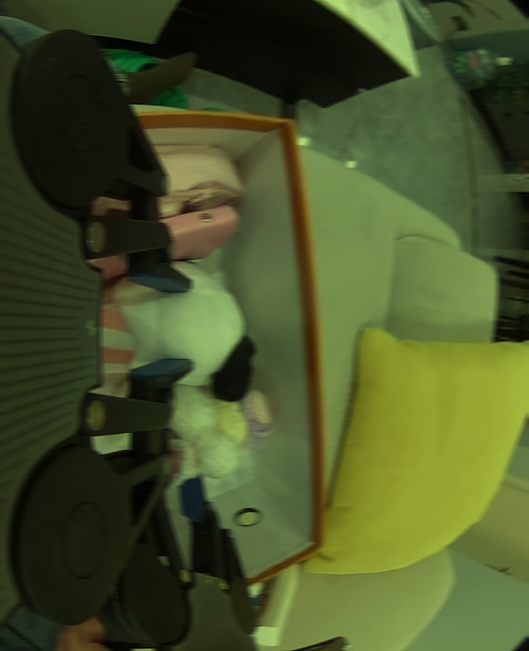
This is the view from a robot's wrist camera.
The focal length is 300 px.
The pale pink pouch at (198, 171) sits 0.151 m from the camera.
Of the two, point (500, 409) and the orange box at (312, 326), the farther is point (500, 409).
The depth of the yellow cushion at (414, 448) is 0.311 m.
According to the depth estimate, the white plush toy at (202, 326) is 0.131 m from the camera.
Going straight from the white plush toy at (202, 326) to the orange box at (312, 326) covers 0.064 m.
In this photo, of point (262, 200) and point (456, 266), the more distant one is point (456, 266).
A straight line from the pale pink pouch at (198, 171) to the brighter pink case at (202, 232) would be 0.036 m long.
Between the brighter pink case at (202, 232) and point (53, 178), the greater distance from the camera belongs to the brighter pink case at (202, 232).
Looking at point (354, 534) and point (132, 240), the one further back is point (354, 534).
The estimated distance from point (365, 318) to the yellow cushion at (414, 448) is 0.175 m.
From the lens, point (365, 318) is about 0.353 m away.
